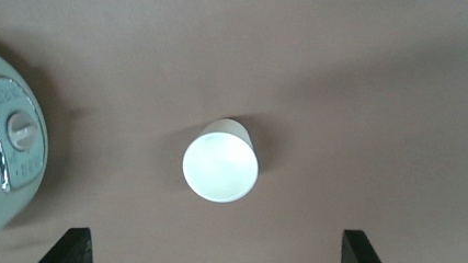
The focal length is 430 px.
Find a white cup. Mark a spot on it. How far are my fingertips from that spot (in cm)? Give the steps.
Where the fingertips would meet: at (216, 253), depth ≈ 16.4 cm
White cup: at (221, 167), depth ≈ 44.0 cm
Forward = object depth - fingertip depth = 44.0 - 16.4 = 27.6 cm
Right of the fingertips ≈ -1.2 cm
Down from the fingertips ≈ 1.5 cm
Straight-line distance = √(forward² + right² + down²) = √(27.6² + (-1.2)² + 1.5²) = 27.7 cm
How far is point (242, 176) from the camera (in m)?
0.44
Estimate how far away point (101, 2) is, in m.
0.49
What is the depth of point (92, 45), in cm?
49.9
